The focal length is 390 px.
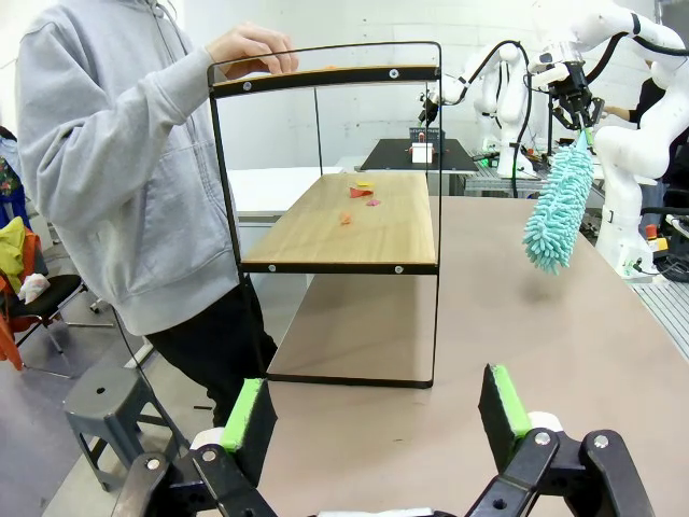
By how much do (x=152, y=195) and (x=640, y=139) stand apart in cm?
103.1

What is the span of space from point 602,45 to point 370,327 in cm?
377.6

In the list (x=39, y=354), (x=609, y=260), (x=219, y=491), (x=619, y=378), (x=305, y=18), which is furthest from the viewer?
(x=305, y=18)

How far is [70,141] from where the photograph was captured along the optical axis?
33.0 cm

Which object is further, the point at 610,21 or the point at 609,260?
the point at 609,260

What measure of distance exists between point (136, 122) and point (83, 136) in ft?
0.21

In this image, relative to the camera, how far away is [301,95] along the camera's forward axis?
3201 millimetres

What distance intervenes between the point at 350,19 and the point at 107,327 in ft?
10.03

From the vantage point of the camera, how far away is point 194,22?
5.192 feet

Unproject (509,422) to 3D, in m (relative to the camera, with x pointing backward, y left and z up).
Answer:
(-0.103, -0.047, -0.043)

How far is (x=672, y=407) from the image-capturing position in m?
0.34

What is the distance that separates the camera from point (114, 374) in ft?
3.31

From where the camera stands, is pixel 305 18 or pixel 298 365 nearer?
pixel 298 365

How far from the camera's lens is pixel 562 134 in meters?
2.98

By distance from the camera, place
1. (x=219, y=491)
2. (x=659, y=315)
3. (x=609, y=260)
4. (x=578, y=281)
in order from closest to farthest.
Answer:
(x=219, y=491) < (x=578, y=281) < (x=659, y=315) < (x=609, y=260)

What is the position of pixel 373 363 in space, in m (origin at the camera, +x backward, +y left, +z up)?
(-0.480, -0.026, -0.107)

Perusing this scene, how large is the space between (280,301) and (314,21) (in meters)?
2.48

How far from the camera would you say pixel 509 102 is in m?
1.93

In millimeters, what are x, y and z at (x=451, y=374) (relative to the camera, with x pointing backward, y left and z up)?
(-451, -120, -116)

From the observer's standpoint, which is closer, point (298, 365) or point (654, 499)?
point (654, 499)

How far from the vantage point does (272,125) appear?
287.6cm

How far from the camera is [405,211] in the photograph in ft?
1.62

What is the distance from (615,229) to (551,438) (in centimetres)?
100.8
